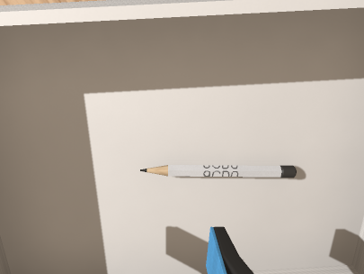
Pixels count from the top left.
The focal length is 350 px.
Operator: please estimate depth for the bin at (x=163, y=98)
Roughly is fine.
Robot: 7 in
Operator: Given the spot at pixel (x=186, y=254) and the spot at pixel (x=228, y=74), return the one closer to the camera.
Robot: The spot at pixel (x=228, y=74)
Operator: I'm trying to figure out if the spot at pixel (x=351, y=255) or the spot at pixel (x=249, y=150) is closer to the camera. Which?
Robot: The spot at pixel (x=249, y=150)
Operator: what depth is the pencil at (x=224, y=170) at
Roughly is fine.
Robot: 8 in
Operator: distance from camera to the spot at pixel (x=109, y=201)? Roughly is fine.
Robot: 8 in
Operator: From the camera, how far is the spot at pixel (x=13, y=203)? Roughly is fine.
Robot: 8 in
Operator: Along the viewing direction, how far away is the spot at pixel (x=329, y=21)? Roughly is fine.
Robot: 7 in
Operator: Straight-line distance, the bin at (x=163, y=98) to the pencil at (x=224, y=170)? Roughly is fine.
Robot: 2 in
